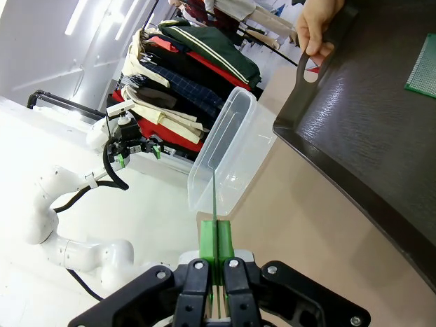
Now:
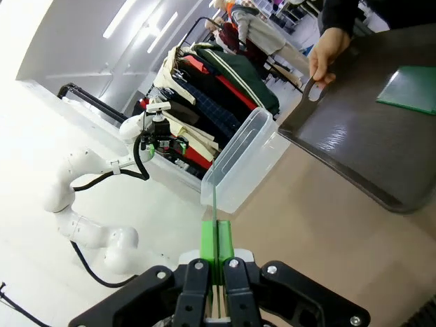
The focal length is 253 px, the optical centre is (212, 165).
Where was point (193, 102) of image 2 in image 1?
[167, 85]
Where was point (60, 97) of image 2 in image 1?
[30, 107]
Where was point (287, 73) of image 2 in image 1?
[262, 36]
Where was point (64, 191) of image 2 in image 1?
[45, 218]
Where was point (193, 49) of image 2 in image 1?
[158, 29]
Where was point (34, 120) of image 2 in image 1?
[9, 138]
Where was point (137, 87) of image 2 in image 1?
[112, 76]
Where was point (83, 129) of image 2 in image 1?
[58, 136]
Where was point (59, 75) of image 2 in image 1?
[26, 83]
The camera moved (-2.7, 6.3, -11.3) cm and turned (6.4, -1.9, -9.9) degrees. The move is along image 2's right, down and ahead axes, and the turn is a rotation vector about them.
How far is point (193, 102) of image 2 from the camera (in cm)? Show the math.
Match in image 1: (167, 85)
Lens distortion: small
Corrected for the turn = (167, 85) rotated by (-6.4, 1.9, 9.9) degrees = (188, 110)
Shift in y = 110 − 102 = 8 px, too small to triangulate
Depth ≈ 180.0 cm
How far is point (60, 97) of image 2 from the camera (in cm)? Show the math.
Match in image 1: (30, 107)
Lens distortion: too large to triangulate
Depth ≈ 196.9 cm
